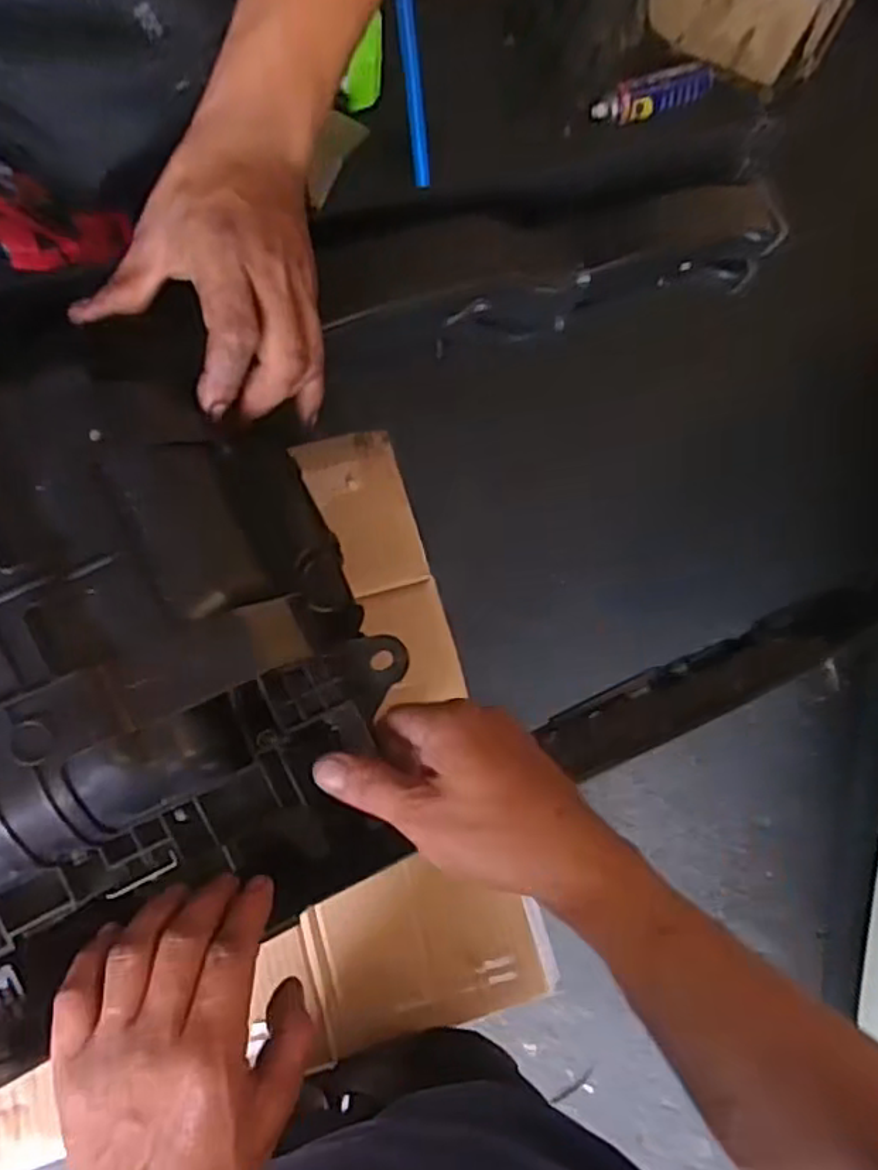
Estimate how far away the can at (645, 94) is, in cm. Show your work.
Opposite edges: (588, 115), (717, 75)
Physical span ≈ 23.0 cm
Span in pixels = √((717 − 588)² + (115 − 75)²) = 135 px
Focal length ≈ 810 px
Distance from the camera = focal length × physical span / span in pixels = 810 × 23.0 / 135 = 138.0 cm
